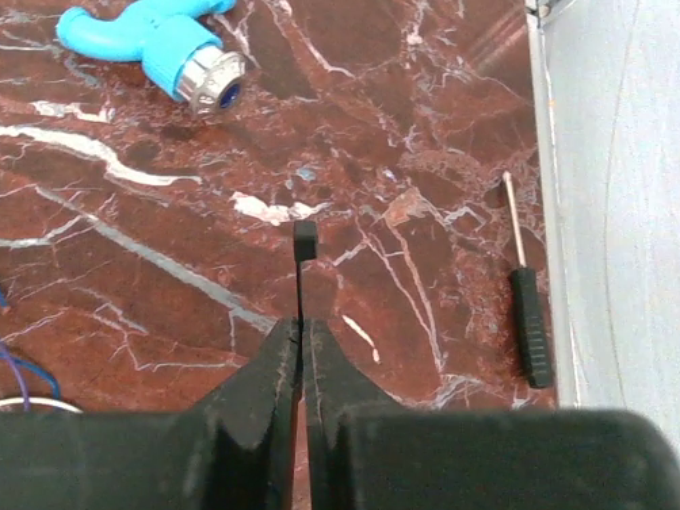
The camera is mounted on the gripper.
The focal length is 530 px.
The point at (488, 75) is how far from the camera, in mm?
The depth is 398 mm.
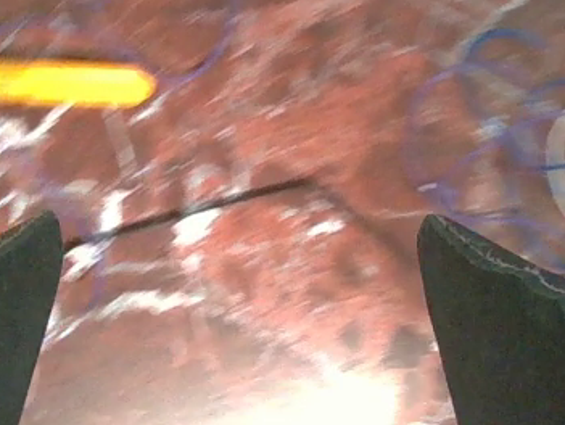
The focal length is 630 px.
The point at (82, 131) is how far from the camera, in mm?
The depth is 272 mm.
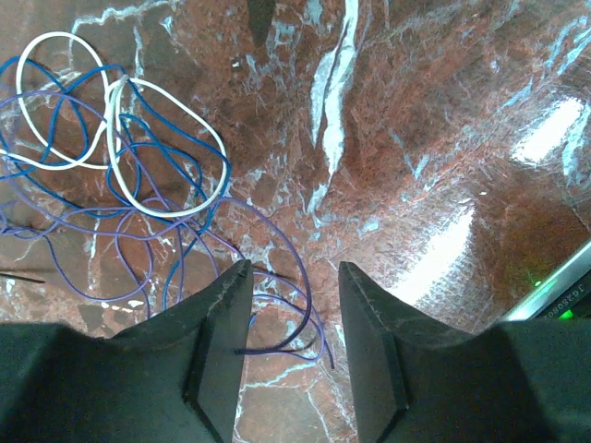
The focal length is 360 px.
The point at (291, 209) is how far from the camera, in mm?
The depth is 204 mm.
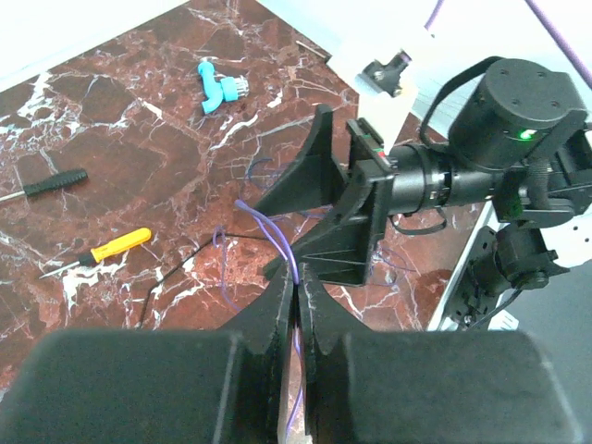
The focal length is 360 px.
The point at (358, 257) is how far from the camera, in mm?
The depth is 276 mm.
